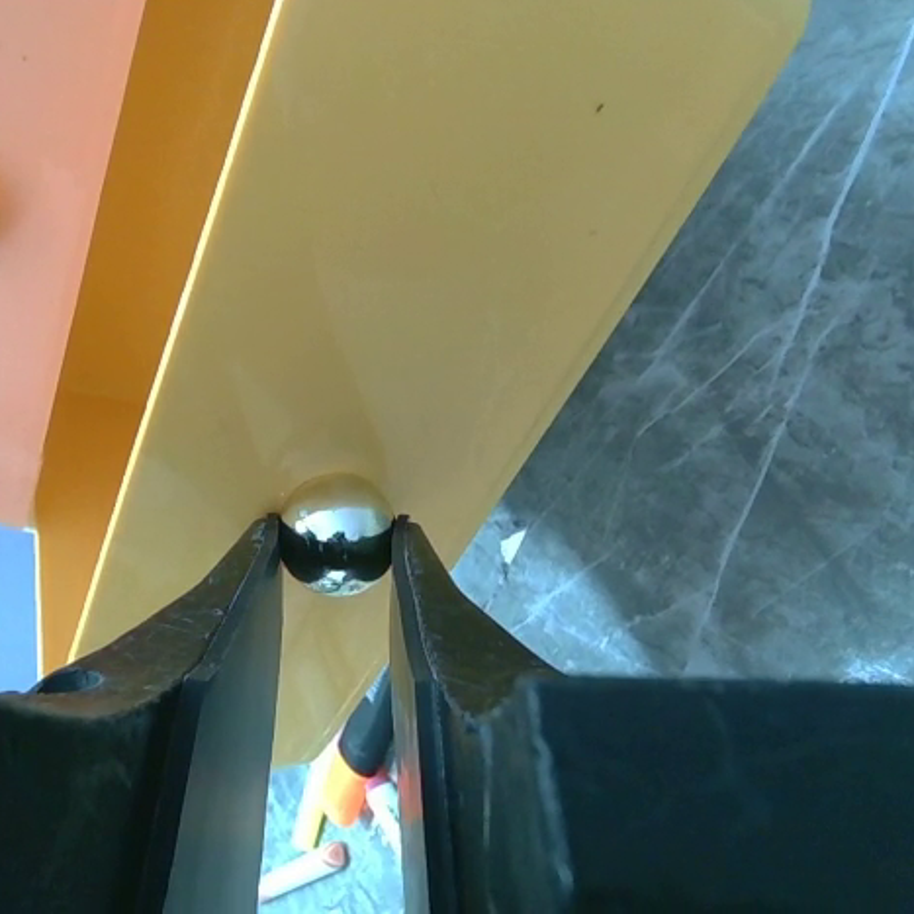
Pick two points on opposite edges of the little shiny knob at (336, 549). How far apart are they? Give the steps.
Actual size ≈ 2.2 cm
Edges: (336, 474), (336, 595)
Size in the image = 595 - 474 = 121 px
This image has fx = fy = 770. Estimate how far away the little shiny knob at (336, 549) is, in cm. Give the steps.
Distance from the camera = focal length × actual size / size in the image = 770 × 2.2 / 121 = 14.0 cm
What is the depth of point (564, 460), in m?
0.29
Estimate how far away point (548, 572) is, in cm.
28.8
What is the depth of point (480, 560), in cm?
32.3
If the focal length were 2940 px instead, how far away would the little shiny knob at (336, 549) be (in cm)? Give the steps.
Distance from the camera = focal length × actual size / size in the image = 2940 × 2.2 / 121 = 53.5 cm
